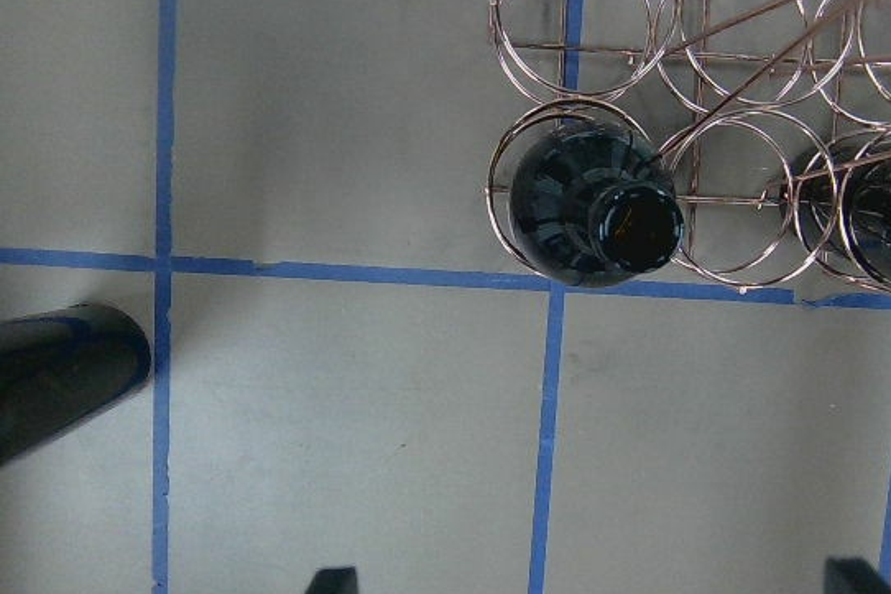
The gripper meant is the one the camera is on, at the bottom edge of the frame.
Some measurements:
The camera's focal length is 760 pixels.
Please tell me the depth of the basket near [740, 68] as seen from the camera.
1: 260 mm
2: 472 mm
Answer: 2
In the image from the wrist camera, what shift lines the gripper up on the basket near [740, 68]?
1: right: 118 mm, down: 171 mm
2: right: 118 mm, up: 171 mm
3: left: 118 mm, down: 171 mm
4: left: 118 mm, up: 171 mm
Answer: 2
